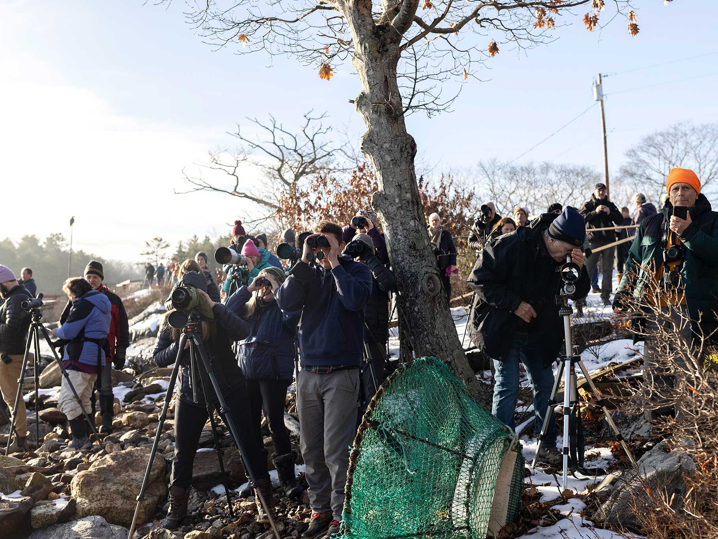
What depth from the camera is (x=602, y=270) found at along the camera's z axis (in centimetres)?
990

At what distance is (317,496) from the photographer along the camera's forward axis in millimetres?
4017

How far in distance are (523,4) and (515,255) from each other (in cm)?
352

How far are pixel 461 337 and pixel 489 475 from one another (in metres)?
5.52

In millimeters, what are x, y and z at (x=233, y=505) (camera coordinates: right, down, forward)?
(-1053, 1980, 4834)

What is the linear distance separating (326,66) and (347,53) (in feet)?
1.59

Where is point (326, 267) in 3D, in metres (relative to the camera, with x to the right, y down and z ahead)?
(-0.22, -0.01, 4.06)

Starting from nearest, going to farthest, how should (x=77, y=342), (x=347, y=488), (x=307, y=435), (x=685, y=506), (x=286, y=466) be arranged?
1. (x=685, y=506)
2. (x=347, y=488)
3. (x=307, y=435)
4. (x=286, y=466)
5. (x=77, y=342)

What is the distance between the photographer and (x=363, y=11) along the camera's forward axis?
5.56 metres

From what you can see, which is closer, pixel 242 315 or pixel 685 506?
pixel 685 506

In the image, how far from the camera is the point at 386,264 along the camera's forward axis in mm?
5515

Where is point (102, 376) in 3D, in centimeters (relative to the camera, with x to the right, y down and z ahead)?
(-300, 126, 678)

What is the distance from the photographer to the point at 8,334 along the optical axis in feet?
22.4

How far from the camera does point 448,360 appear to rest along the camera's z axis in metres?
4.99

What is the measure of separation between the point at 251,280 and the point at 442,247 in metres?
3.16

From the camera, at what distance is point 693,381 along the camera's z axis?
8.87 feet

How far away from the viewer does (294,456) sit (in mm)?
5018

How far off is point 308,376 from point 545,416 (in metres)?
1.63

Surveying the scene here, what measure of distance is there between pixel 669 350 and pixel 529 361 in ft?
3.16

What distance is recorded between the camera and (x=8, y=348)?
6844mm

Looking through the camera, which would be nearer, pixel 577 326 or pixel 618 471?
pixel 618 471

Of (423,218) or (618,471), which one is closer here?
(618,471)

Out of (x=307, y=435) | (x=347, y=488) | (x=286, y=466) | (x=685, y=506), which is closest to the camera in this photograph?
(x=685, y=506)
